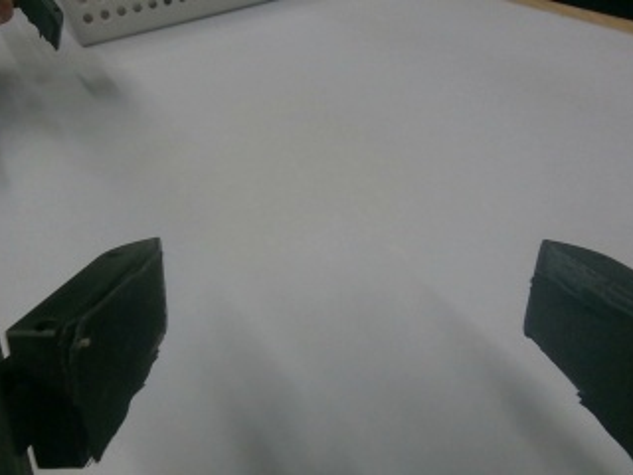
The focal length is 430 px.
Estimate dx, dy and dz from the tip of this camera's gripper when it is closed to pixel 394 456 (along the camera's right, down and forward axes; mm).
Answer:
(21, 66, 29)

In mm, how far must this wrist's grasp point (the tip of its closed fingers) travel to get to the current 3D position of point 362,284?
82

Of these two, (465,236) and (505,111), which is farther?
(505,111)

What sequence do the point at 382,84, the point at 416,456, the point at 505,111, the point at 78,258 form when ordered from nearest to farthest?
the point at 416,456 → the point at 78,258 → the point at 505,111 → the point at 382,84

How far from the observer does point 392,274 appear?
0.196 m

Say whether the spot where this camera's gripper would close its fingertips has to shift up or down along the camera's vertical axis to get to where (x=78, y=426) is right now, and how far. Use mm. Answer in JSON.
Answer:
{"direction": "down", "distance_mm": 22}

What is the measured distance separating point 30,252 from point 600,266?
234 mm

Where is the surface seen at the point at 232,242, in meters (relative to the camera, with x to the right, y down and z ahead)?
(-0.042, 0.002, 0.212)

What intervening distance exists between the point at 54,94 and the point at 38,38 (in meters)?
0.133

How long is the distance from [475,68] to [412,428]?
28.8 cm

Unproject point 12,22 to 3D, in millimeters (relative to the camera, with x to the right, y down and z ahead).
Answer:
(-323, -228, 442)

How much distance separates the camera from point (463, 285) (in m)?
0.191

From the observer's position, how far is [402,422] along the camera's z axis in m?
0.150

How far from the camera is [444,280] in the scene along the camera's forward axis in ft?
0.634

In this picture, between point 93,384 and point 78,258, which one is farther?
point 78,258

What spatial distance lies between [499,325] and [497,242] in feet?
0.158

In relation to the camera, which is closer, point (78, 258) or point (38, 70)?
point (78, 258)

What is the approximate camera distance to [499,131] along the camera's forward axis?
0.276m

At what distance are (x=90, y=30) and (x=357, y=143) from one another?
285 millimetres

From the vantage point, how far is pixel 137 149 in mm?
271

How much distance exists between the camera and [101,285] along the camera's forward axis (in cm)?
7.1

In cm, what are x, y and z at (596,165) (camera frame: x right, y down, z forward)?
(16.0, -4.1, 25.0)

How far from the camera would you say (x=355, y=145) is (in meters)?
0.267

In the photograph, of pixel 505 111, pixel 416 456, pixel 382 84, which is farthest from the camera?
pixel 382 84

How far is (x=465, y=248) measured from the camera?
0.206 metres

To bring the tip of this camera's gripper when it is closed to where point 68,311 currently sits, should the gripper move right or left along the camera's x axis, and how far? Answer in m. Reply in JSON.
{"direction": "left", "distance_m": 0.042}
